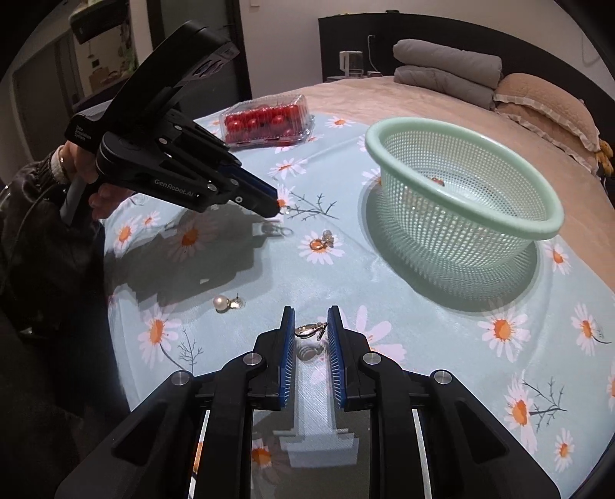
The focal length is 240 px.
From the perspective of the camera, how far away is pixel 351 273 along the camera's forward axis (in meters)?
0.185

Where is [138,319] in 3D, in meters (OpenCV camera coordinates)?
(-0.159, 0.060, 0.177)

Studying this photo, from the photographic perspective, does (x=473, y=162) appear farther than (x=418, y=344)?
Yes

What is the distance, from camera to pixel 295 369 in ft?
0.444

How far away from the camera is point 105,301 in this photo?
0.204m

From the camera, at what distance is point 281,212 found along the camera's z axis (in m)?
0.240

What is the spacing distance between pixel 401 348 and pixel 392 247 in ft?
0.305

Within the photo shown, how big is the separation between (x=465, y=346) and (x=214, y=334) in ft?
0.604

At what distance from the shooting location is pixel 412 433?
4.1 cm

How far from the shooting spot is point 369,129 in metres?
0.196

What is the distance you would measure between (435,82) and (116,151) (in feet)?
4.680

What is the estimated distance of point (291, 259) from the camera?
0.198 metres

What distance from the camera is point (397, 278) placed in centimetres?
17.9

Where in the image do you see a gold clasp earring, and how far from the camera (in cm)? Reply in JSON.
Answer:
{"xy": [309, 329], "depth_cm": 14.4}

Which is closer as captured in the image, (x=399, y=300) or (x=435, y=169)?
(x=399, y=300)

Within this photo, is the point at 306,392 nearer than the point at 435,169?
Yes

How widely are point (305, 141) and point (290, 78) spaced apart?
1.953m

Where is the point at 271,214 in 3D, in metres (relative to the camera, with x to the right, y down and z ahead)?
(-0.029, -0.034, 0.192)
